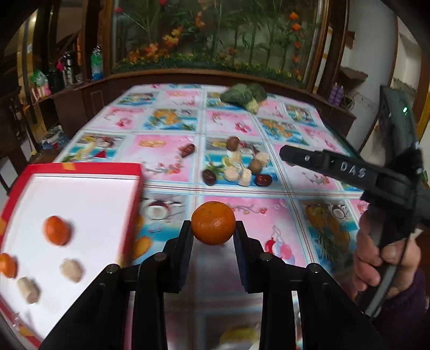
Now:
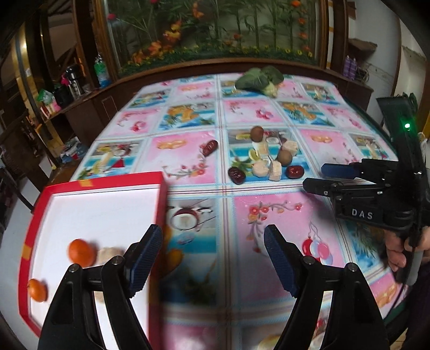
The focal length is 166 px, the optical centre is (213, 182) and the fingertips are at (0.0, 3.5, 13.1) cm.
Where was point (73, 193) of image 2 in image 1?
[54, 175]
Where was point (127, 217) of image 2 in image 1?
[103, 203]
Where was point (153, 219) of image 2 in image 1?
[128, 207]
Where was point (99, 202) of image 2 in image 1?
[78, 187]
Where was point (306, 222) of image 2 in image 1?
[270, 225]
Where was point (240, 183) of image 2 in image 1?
[211, 185]
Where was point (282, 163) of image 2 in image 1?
[252, 171]
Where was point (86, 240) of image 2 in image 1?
[63, 218]
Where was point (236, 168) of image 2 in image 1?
[210, 170]
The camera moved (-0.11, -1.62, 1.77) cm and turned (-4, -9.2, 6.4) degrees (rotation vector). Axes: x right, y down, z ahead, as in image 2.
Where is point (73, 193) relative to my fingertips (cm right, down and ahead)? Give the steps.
Match in image 1: (54, 175)
Lens distortion: too large to triangulate
Estimated depth: about 20.9 cm
Right of the camera: about -24.0 cm
Down from the camera: about 1.9 cm
From the fingertips = (right, down, depth) - fingertips = (-24.0, 1.9, 20.9) - (0.0, 3.5, 13.1) = (-24.0, -1.6, 7.8) cm
Between the fingers? no
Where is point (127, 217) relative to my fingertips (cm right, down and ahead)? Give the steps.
Match in image 1: (103, 203)
Lens distortion: noticeable, but triangulation still works here
Without the rotation = (103, 203) rotated by (4, 9.2, -6.4) degrees = (141, 200)
Shift in y = 200 - 217 = -17 px
Pixels from centre = 200 - 182 = 18 px
Depth = (focal length * move down - pixels from centre * move ahead) / shift = (166 * (-1.62) - 18 * 1.77) / (-17) = (-268.92 - 31.86) / (-17) = -300.78 / (-17) = 17.7 cm
Right of the camera: about -10.3 cm
Down from the camera: about 4.2 cm
From the fingertips = (right, down, depth) - fingertips = (-10.3, 4.2, 17.7) - (0.0, 3.5, 13.1) = (-10.3, 0.7, 4.6) cm
Between the fingers? no
